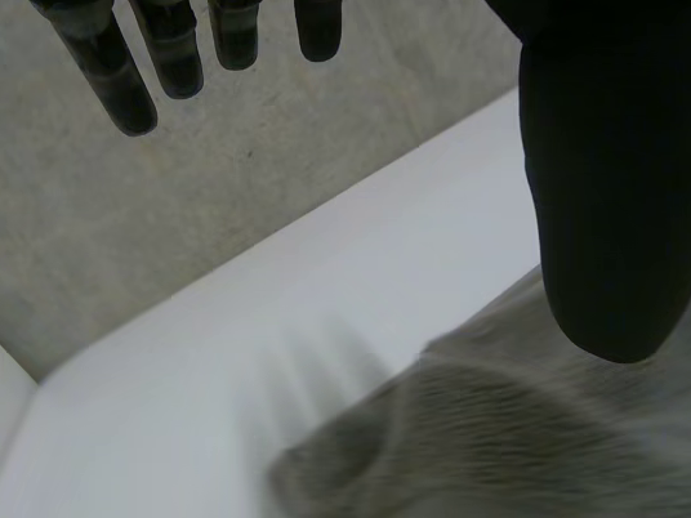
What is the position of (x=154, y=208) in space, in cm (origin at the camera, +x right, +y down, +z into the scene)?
(-22.4, -6.0, 58.7)

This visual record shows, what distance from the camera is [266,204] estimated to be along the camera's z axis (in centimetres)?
62.8

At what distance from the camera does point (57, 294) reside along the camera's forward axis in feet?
1.904

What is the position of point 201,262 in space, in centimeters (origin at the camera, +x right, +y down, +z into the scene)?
(-17.7, 0.4, 62.1)

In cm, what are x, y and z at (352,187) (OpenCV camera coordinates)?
(0.9, -9.2, 65.1)

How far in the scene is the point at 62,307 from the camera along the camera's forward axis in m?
0.586

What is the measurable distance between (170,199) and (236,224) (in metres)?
0.083

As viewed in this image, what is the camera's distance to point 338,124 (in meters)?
0.630

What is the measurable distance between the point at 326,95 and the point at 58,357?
452mm

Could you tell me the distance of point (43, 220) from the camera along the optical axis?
55.4 centimetres

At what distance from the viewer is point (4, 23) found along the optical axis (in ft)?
1.615

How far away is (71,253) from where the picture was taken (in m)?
0.573

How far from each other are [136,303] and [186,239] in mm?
100

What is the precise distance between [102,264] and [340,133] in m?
0.328

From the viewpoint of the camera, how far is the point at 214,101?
0.576 meters

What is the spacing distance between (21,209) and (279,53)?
0.336 m

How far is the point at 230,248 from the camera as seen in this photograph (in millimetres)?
627

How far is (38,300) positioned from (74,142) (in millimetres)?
189
